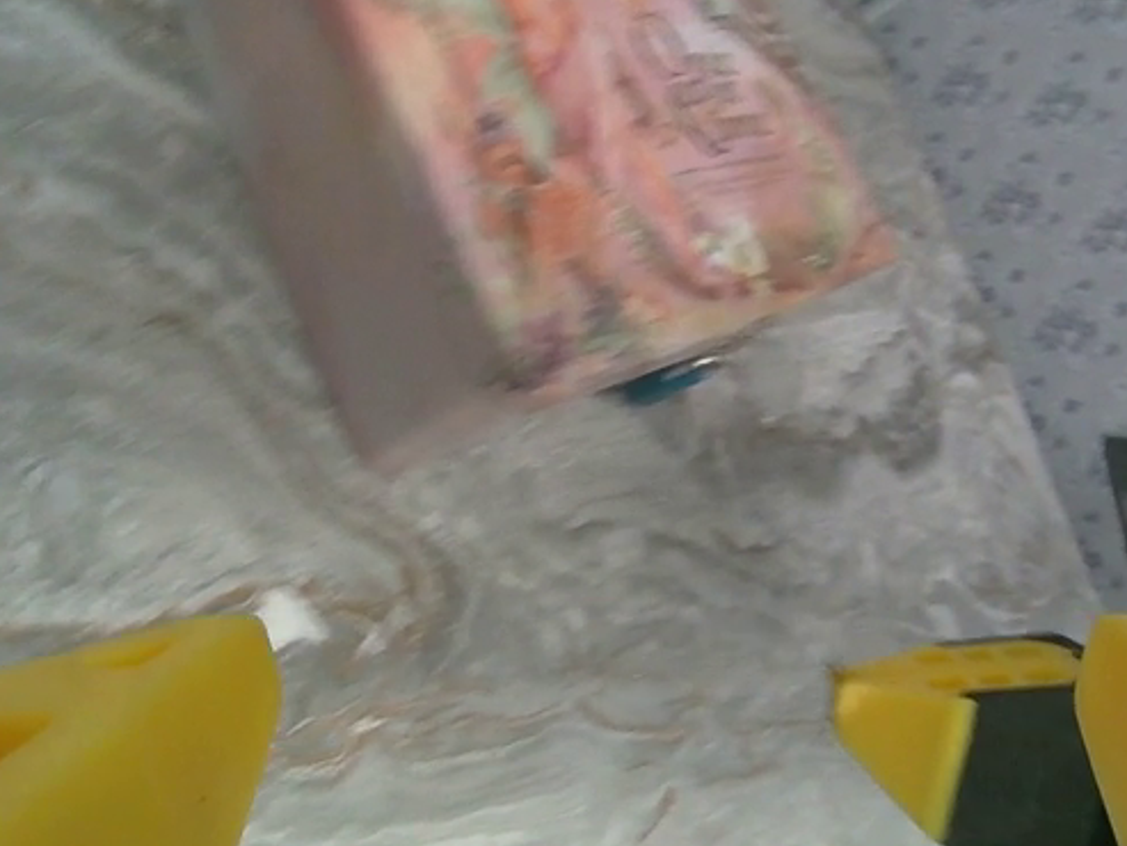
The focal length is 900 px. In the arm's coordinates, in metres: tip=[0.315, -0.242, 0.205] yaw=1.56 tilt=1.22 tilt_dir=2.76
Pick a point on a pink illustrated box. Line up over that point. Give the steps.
Pink illustrated box: pixel (547, 168)
Going straight down, the gripper lands at: (104, 821)
Offset right in the image ≈ 0.037 m
Offset up in the image ≈ 0.166 m
Image right, in the arm's axes = (cos(yaw), sin(yaw)) = (cos(1.56), sin(1.56)) = (0.011, 1.000)
Image up, in the arm's axes = (-sin(yaw), cos(yaw)) = (-1.000, 0.011)
Move = offset right * image right + offset up * image up = 0.037 * (0.011, 1.000) + 0.166 * (-1.000, 0.011) = (-0.166, 0.039) m
New position = tip + move = (0.315, -0.242) + (-0.166, 0.039) = (0.149, -0.203) m
Distance to move = sqrt((-0.166)^2 + 0.039^2) = 0.171 m
Lined up before moving (within 0.02 m)? 0.171 >= 0.02, so no
